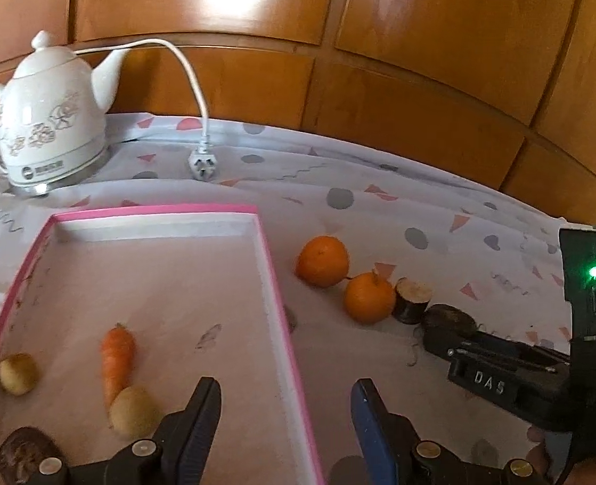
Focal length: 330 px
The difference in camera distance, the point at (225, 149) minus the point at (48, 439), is 12.9 inches.
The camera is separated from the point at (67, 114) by 10.9 inches.
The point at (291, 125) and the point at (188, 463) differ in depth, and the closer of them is the point at (188, 463).
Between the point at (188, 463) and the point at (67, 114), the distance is 14.6 inches.
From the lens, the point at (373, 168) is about 18.0 inches away.
